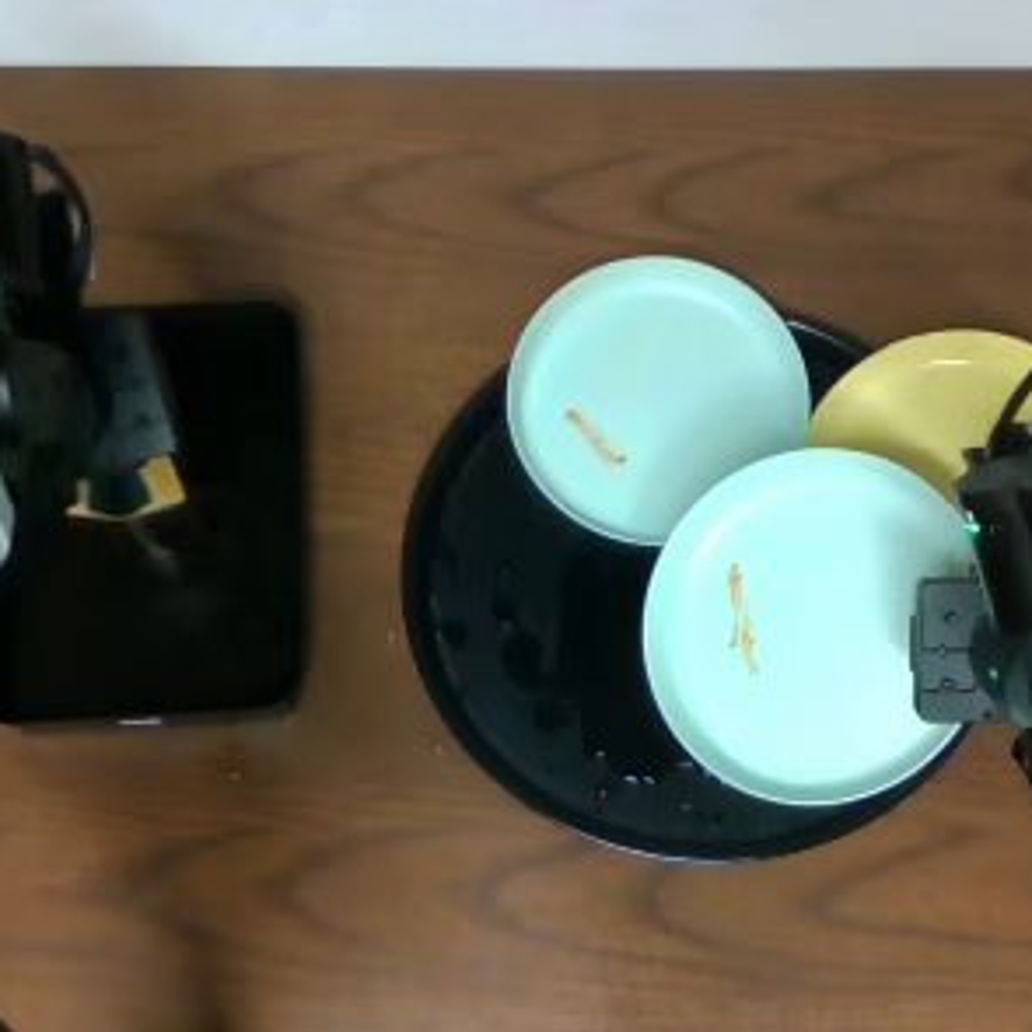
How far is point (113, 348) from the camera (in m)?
0.706
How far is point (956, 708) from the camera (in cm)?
70.8
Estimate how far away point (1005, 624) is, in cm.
60.3
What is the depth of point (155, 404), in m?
0.709
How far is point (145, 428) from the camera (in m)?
0.711
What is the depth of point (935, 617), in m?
0.698
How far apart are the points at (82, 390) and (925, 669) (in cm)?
38.2
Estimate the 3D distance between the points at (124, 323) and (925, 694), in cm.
39.0
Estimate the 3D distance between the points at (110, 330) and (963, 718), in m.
0.415
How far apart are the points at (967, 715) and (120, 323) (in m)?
0.412
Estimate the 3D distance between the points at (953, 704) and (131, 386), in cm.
39.1
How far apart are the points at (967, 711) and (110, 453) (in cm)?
39.8
